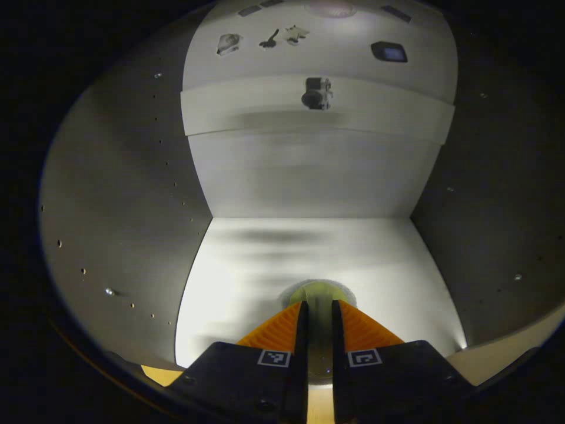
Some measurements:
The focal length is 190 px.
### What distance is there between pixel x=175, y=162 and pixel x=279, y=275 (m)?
0.202 m.

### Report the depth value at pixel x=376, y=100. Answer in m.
0.169 m.

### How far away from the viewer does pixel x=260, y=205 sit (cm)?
29.7 cm.

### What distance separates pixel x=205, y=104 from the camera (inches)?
7.4 in.

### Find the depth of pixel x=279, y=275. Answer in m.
0.215 m.

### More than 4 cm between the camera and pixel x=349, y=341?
Yep.

